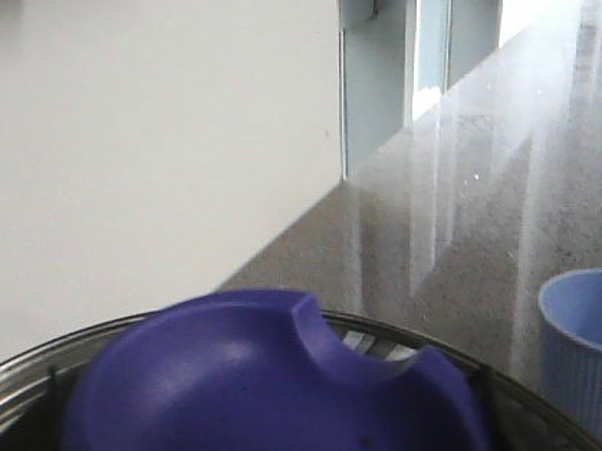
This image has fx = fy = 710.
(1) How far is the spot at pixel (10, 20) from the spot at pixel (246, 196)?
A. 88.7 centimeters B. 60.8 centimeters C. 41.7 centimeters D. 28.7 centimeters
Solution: D. 28.7 centimeters
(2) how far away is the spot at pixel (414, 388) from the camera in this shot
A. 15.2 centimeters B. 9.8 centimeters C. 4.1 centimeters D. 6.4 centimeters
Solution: B. 9.8 centimeters
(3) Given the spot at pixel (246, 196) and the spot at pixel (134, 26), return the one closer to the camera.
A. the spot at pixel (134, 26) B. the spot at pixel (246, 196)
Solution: A. the spot at pixel (134, 26)
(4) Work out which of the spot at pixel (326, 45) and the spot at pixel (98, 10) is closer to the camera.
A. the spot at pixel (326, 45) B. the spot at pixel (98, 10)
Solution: B. the spot at pixel (98, 10)
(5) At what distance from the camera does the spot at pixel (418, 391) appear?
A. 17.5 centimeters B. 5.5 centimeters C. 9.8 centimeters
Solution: C. 9.8 centimeters
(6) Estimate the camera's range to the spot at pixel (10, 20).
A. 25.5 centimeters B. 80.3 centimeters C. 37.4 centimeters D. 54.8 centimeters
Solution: C. 37.4 centimeters
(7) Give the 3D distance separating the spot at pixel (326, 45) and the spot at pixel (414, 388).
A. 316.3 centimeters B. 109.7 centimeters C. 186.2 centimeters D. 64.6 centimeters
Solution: D. 64.6 centimeters
